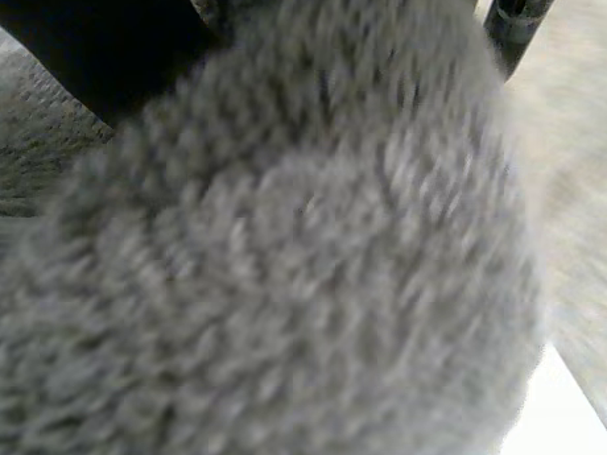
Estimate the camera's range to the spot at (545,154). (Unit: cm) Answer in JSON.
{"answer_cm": 62.3}

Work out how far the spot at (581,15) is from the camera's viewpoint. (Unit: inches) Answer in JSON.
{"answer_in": 23.9}

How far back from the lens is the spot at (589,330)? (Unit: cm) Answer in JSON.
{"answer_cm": 58.5}

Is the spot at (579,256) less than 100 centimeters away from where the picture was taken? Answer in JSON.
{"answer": true}

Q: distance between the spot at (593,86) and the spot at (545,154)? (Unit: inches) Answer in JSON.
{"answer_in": 3.6}

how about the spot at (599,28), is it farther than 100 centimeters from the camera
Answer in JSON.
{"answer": false}

